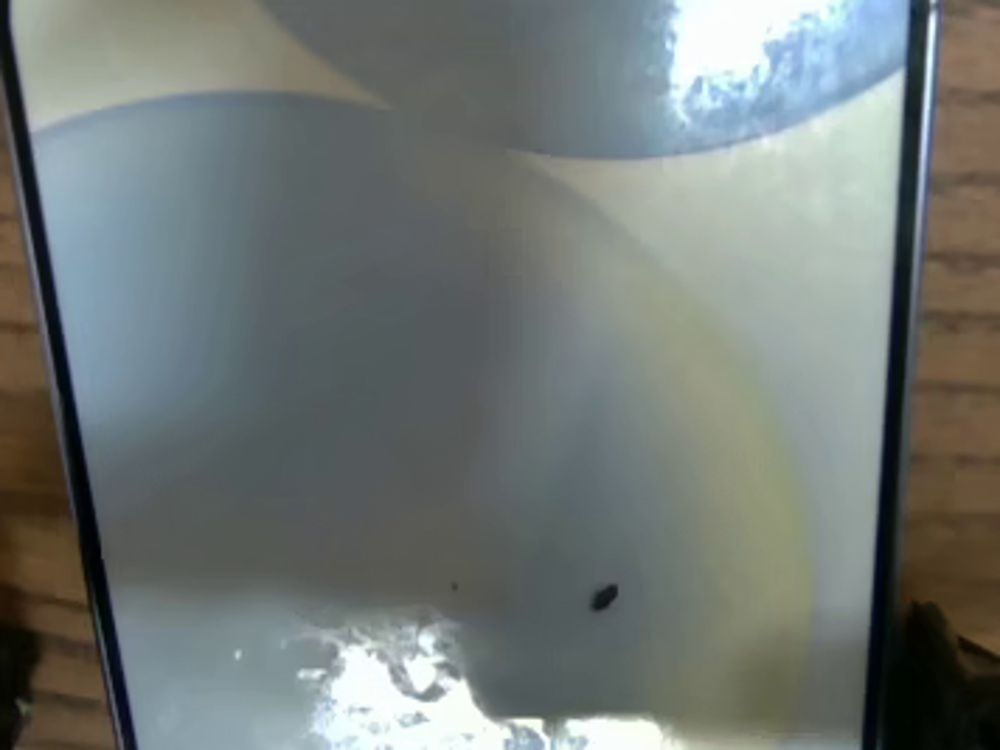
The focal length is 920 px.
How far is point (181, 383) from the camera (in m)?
0.08
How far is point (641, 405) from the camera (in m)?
0.08
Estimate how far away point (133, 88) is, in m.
0.07
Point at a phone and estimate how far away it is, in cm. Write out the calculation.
Location: (470, 125)
Edges: (46, 345), (911, 345)
Apparent size = 911 - 46 = 865 px
True size ≈ 7.3 cm
Depth = focal length * true size / apparent size = 920 * 7.3 / 865 = 7.8 cm
